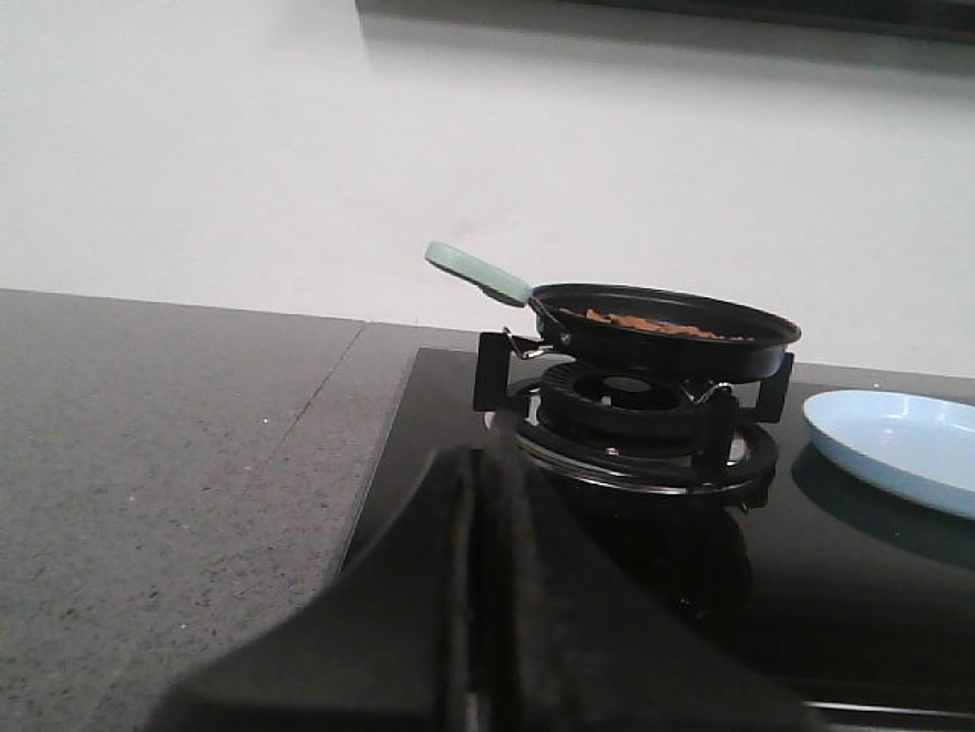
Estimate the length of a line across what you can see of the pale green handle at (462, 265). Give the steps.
Actual span: about 6.5 cm
Endpoints: (426, 248), (529, 299)
Span in the image = sqrt((529 - 426)^2 + (299 - 248)^2) = 115 px
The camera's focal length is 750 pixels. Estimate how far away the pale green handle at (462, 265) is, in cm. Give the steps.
Depth = focal length * actual span / span in the image = 750 * 6.5 / 115 = 42.4 cm
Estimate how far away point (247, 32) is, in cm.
68.2
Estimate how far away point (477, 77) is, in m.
0.694
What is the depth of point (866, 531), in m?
0.388
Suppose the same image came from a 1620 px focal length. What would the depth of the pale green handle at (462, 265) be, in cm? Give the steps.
Depth = focal length * actual span / span in the image = 1620 * 6.5 / 115 = 91.6 cm
